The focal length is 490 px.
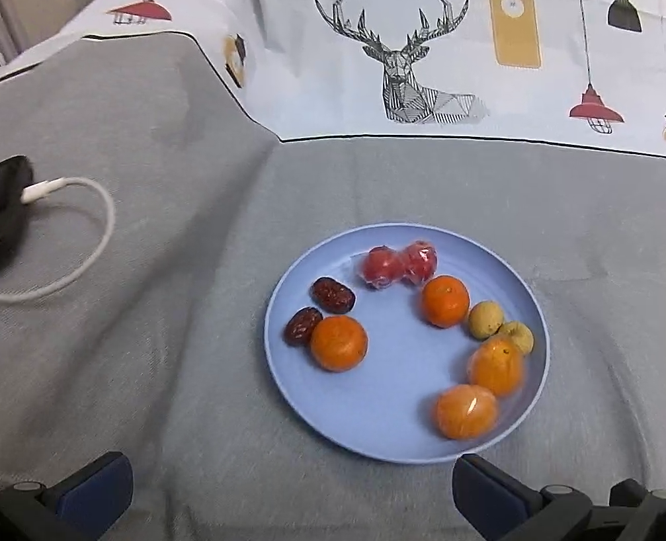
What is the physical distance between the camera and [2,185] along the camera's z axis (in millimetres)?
216

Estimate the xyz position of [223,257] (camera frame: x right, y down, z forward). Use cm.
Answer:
(-8.9, -1.1, 39.4)

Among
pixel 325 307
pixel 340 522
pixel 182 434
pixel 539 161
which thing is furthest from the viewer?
pixel 539 161

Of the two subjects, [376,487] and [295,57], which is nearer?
[376,487]

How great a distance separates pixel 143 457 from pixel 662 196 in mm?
560

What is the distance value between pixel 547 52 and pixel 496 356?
0.457m

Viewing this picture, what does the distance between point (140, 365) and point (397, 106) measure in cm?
43.1

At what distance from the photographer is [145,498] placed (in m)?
0.228

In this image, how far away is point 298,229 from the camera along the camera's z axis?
1.406 ft

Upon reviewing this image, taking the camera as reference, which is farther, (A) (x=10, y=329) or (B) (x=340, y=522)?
(B) (x=340, y=522)

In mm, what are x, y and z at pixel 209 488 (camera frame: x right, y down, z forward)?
(-74, 131, 270)

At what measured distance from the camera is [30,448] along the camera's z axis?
164 mm

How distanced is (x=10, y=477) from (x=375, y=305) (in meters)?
0.276

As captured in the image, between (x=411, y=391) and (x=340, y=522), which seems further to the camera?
(x=411, y=391)

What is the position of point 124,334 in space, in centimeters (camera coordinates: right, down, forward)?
(-11.1, 3.2, 24.5)

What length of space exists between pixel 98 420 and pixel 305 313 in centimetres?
16.8

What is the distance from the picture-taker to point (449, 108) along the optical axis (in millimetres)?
554

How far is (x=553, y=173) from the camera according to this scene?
1.597 ft

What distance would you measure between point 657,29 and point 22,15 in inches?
43.18

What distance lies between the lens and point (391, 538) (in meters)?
0.255

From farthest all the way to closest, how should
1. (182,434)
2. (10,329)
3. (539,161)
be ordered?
1. (539,161)
2. (182,434)
3. (10,329)

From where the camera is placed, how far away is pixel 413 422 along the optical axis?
306 mm

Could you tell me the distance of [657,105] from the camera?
1.792ft
